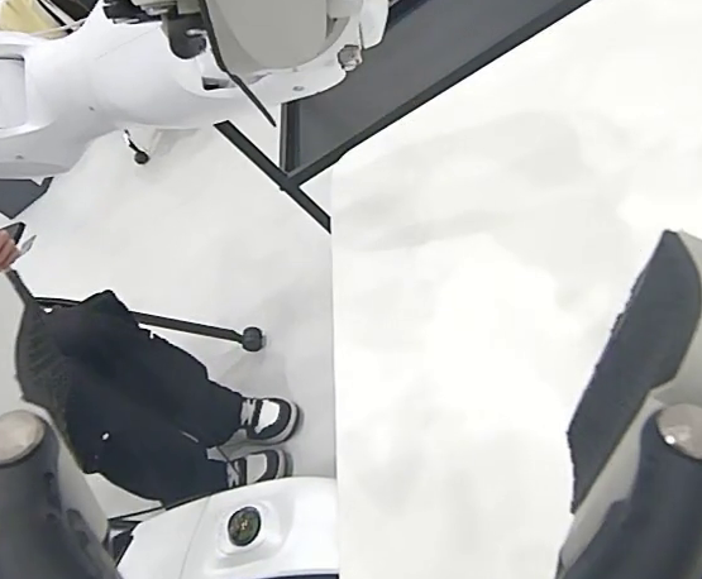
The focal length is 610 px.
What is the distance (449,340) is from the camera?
42.1 centimetres

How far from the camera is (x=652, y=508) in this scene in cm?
7.2

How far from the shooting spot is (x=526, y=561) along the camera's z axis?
0.328 metres

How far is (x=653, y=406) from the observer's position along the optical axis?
0.261 feet

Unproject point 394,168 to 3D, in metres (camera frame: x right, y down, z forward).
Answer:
(0.038, -0.106, 0.551)

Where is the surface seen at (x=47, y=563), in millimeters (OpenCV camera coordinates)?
(-33, 30, 70)

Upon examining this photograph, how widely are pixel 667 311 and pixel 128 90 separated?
1.164 ft

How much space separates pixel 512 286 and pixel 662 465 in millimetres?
345

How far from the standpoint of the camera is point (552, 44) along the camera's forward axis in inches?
19.73

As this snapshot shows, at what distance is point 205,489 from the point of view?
107.8 cm

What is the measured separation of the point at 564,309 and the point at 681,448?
0.318 meters

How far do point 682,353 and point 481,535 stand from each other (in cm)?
29.6

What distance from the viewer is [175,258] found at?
1.802m

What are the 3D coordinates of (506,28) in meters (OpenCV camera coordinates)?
(0.225, -0.372, 0.843)

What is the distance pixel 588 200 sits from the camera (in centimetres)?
40.5

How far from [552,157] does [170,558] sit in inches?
25.94

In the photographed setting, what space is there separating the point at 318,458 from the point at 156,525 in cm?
33.5

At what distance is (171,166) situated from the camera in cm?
216.3
